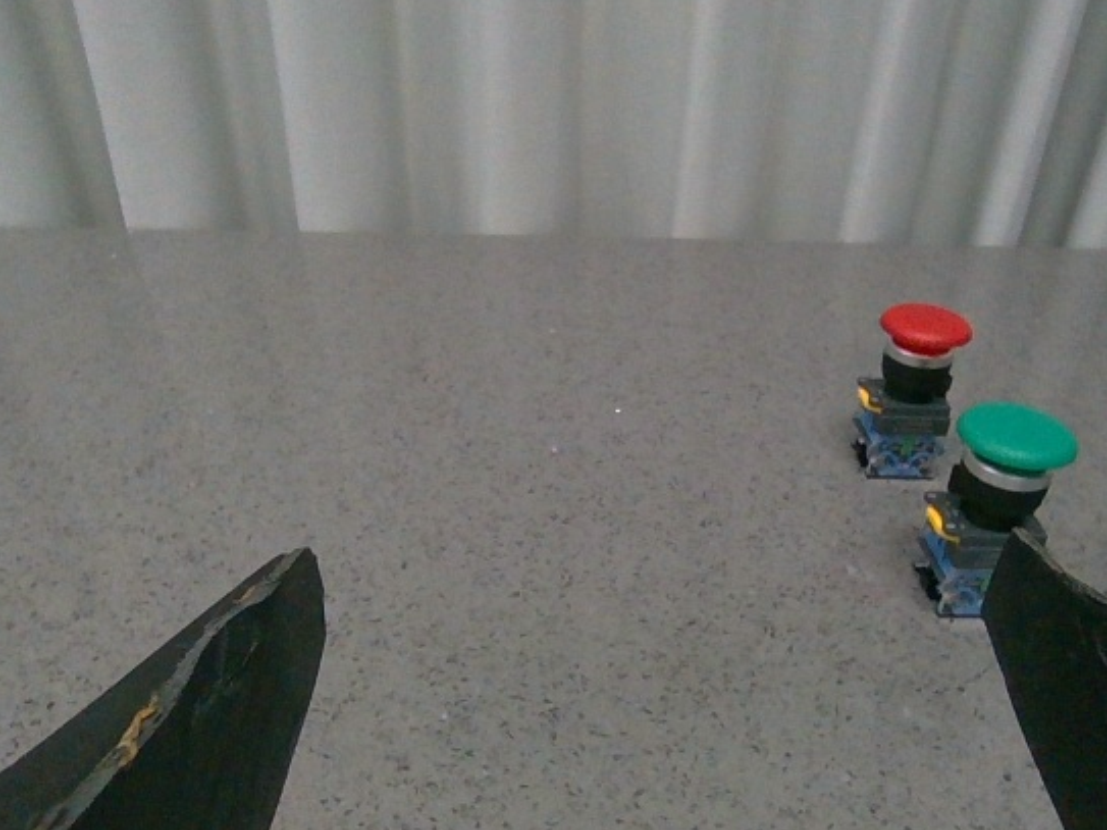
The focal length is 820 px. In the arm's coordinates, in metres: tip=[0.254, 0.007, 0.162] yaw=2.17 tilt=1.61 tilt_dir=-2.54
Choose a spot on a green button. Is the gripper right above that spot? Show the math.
Green button: pixel (1020, 437)
Going straight down, the gripper lands: below the image
Error right in the image ≈ 0.149 m
Error up in the image ≈ 0.159 m
Image right, in the arm's axes = (cos(yaw), sin(yaw)) = (cos(2.17), sin(2.17)) = (-0.564, 0.826)
Image up, in the arm's axes = (-sin(yaw), cos(yaw)) = (-0.826, -0.564)
Move = error right × image right + error up × image up = 0.149 × (-0.564, 0.826) + 0.159 × (-0.826, -0.564) = (-0.215, 0.033) m
New position = tip + move = (0.254, 0.007) + (-0.215, 0.033) = (0.039, 0.040) m
Length of the move = √((-0.215)² + 0.033²) = 0.218 m
Lined up (within 0.02 m)? 0.218 ≥ 0.02, so no
